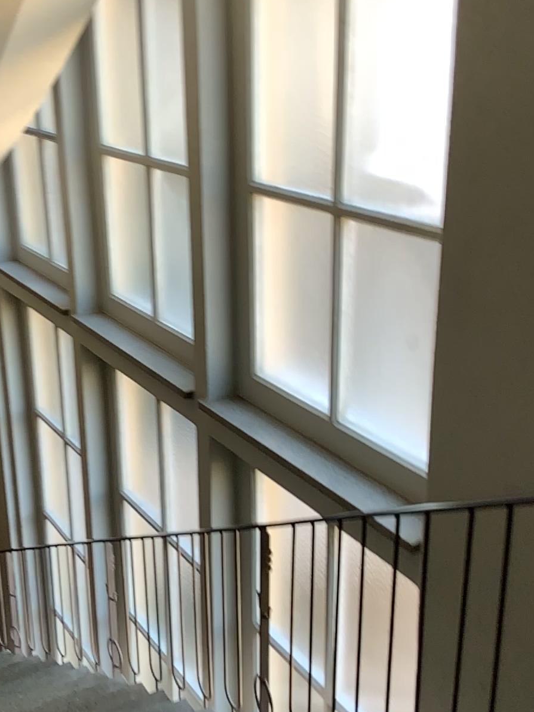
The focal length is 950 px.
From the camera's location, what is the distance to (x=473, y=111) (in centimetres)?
242

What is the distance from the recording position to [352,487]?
3.51 m

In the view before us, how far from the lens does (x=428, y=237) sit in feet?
10.3

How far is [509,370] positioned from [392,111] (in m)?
1.13

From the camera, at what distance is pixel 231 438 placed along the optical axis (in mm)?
4201

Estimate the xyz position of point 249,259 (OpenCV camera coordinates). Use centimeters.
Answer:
(-7, -41, 407)

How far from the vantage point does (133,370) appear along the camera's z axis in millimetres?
4947

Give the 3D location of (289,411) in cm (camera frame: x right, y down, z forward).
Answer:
(10, 23, 393)

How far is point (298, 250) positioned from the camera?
12.4 ft

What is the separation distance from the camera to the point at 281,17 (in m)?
3.67

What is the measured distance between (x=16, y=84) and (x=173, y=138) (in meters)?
0.79

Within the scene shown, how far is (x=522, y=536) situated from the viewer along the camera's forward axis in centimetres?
252

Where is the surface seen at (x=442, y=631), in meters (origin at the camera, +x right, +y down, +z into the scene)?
(0.47, 0.74, 2.55)

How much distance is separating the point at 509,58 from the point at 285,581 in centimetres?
186

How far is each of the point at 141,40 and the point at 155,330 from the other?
1460mm

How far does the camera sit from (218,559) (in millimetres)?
3990
